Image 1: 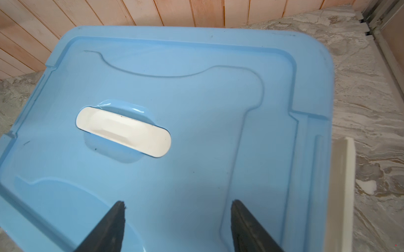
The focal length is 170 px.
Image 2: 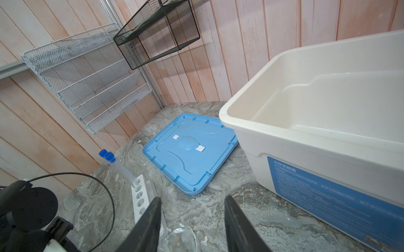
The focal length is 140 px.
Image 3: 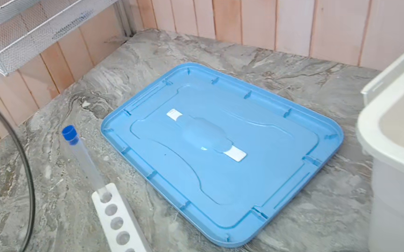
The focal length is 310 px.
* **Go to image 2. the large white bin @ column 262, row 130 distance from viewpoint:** 15.7 centimetres.
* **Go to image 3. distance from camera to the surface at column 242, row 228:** 41.5 centimetres.
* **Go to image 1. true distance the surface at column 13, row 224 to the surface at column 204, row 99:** 21.0 centimetres.
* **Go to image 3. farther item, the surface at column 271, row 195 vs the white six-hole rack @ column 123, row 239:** The surface at column 271, row 195.
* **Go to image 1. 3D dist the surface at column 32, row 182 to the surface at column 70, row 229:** 7.0 centimetres.
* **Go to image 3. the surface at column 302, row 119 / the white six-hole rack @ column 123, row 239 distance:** 31.6 centimetres.
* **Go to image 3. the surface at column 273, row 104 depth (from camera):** 55.9 centimetres.
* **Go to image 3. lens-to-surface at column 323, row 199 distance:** 43.6 centimetres.
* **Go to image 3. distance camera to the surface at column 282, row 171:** 46.3 centimetres.
